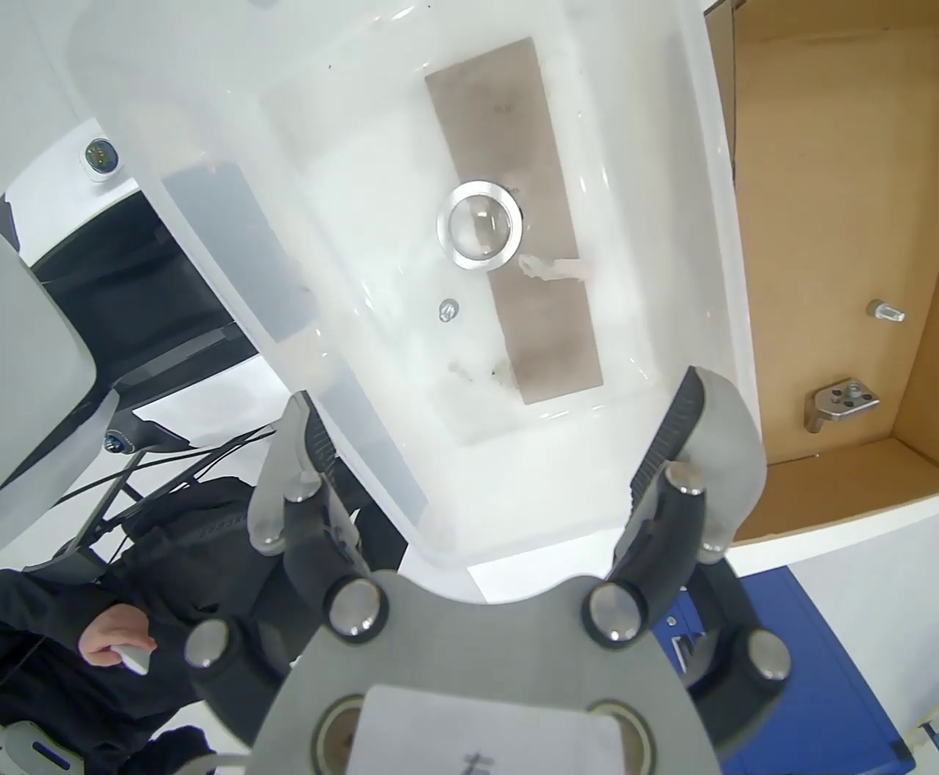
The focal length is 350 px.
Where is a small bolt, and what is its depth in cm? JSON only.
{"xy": [447, 312], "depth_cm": 23.9}
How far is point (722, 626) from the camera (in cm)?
7.1
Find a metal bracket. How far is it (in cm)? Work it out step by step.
Location: (843, 404)
Endpoints: (829, 384), (844, 419)
Apparent size = sqrt((844 - 829)^2 + (419 - 384)^2) = 38 px
Real size: about 2.8 cm
Depth = focal length * real size / apparent size = 350 * 2.8 / 38 = 25.8 cm
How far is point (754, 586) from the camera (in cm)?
87.8
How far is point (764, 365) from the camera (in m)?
0.26
